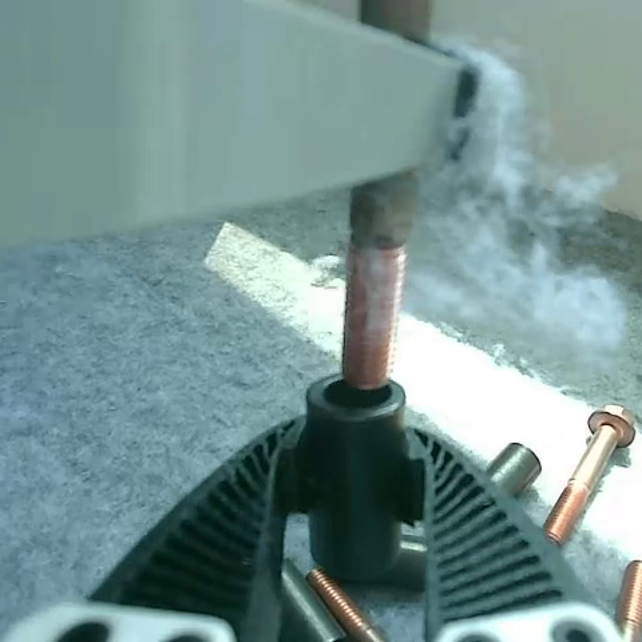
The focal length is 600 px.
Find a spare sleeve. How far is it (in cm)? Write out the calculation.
Location: (512, 468)
Opposite edges: (499, 454), (528, 483)
Span in pixels = sqrt((528 - 499)**2 + (483 - 454)**2) = 41 px
Actual span ~ 1.5 cm
Distance from the camera = focal length * actual span / span in pixels = 600 * 1.5 / 41 = 22.0 cm
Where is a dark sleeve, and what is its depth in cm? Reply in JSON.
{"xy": [355, 488], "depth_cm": 11.0}
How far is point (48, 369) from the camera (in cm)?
28.7
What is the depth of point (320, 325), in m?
0.324
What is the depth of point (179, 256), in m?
0.374
